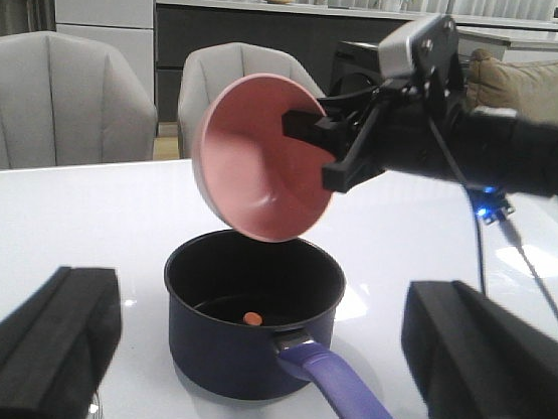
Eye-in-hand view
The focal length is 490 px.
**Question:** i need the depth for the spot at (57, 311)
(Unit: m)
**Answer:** 0.091

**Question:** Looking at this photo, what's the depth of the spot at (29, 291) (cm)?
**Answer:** 55.0

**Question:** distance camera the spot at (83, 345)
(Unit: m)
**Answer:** 0.089

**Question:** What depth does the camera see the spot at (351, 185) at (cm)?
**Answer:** 35.9

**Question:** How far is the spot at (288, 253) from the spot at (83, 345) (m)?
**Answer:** 0.446

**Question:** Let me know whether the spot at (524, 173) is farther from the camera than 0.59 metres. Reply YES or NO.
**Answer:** NO

